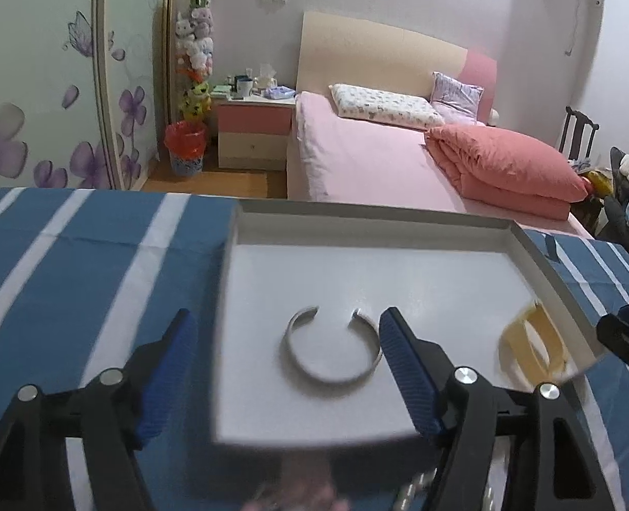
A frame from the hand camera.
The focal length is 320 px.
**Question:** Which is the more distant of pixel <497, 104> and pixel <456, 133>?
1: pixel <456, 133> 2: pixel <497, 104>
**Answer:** 2

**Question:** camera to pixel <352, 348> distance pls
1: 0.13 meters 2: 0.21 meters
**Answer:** 2

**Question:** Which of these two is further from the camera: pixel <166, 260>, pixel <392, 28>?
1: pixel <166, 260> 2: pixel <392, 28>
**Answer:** 2

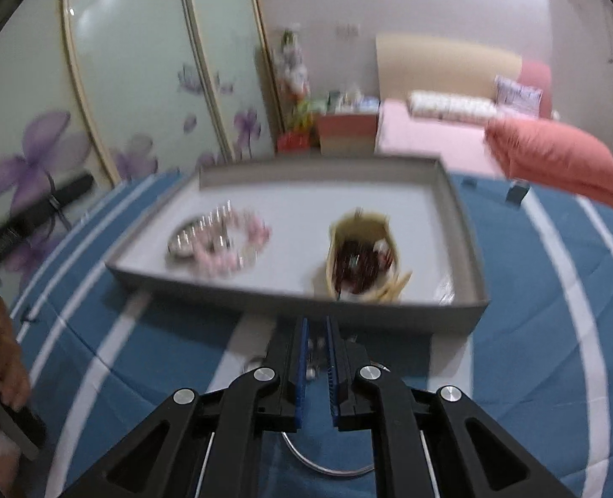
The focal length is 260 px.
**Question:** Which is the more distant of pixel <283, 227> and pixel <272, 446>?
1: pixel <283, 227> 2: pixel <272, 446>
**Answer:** 1

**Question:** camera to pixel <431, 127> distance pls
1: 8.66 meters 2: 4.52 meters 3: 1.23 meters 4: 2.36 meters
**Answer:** 3

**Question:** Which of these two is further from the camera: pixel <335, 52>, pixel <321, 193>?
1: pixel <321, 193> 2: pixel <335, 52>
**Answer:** 2

